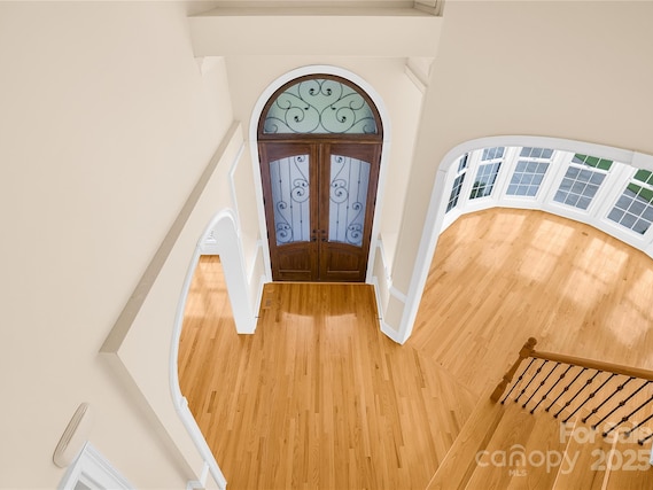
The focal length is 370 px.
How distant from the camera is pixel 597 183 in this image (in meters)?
7.37

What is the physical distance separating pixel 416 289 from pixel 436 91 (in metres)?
2.33

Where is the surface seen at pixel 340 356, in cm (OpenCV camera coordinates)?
(18, 154, 509)

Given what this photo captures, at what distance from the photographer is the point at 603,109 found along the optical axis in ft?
8.72

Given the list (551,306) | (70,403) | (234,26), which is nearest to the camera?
(70,403)

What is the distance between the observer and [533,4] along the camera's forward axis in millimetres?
2562

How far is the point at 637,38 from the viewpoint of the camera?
239cm

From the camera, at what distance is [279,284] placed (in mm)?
6244

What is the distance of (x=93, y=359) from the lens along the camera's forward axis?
1.70 meters

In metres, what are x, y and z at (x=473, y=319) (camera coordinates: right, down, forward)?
(2.21, 1.13, 5.63)

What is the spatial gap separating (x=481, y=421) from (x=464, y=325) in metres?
1.88

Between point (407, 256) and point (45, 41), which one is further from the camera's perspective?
point (407, 256)

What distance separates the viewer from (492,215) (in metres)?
7.90

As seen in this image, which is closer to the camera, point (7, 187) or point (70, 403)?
point (7, 187)

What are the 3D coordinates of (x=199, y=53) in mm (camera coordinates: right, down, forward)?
(-1065, -1597, 3009)

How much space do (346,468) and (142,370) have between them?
2858 millimetres

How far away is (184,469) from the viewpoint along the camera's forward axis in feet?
9.47

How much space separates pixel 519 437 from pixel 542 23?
11.5 ft

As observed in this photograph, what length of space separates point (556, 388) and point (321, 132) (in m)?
4.30

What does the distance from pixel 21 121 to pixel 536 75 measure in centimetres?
314

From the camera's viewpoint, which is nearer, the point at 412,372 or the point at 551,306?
the point at 412,372

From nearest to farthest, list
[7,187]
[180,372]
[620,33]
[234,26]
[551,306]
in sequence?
[7,187] → [620,33] → [234,26] → [180,372] → [551,306]

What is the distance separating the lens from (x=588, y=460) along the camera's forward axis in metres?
3.20
